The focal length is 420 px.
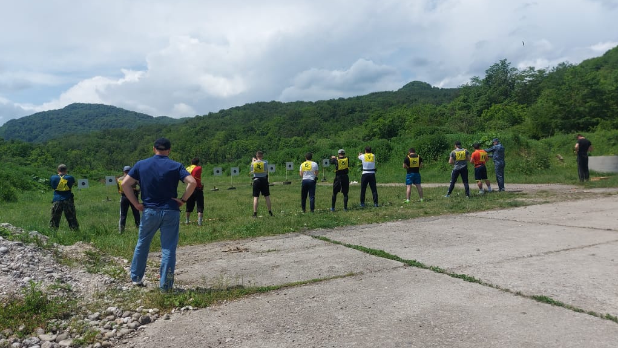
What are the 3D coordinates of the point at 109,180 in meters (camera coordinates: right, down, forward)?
(-11.26, 0.35, 23.78)

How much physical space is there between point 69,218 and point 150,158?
602cm

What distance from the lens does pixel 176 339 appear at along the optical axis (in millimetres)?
3784

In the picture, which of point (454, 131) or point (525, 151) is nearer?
point (525, 151)

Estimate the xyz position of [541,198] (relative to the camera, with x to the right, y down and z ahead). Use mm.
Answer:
(6852, 717, 12498)

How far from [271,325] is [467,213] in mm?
7648

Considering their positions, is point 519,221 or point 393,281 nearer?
point 393,281

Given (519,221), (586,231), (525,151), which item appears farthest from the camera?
(525,151)

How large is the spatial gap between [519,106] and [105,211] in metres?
48.5

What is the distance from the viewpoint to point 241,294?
4925 millimetres

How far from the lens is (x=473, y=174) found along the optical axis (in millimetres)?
24375

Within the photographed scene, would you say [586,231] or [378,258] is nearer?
[378,258]

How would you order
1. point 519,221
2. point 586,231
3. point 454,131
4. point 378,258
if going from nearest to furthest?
point 378,258, point 586,231, point 519,221, point 454,131

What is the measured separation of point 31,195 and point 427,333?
28.7 meters

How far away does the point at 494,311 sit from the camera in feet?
13.2

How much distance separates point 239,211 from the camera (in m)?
13.1

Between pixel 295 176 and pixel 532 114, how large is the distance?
21743 millimetres

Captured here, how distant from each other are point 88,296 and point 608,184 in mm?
16606

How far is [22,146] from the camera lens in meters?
59.9

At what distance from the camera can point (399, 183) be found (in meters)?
24.3

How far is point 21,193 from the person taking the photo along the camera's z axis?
2622 cm

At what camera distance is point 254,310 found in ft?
14.5

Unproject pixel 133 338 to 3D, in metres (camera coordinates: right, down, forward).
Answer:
(-1.64, 1.54, 3.90)
